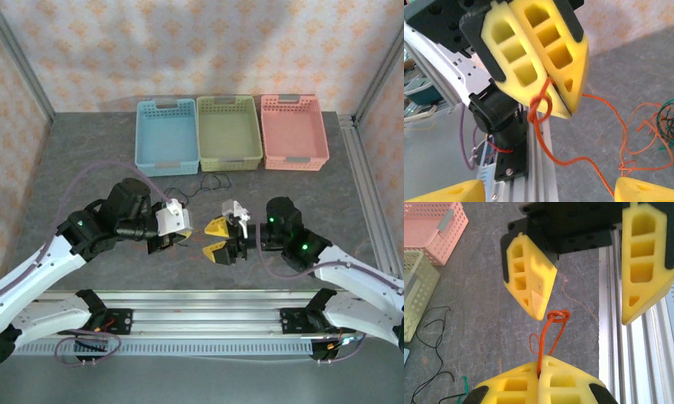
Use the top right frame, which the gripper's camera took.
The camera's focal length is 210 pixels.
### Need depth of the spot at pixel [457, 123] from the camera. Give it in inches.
Approximately 26.1 in.

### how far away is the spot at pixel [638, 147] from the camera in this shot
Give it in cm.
Approximately 34.8 cm.

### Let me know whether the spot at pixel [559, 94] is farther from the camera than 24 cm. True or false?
False.

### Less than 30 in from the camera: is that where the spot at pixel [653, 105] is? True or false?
True.

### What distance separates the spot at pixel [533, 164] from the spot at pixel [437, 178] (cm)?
Approximately 24.5 cm.

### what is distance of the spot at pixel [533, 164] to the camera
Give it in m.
Approximately 0.410 m.

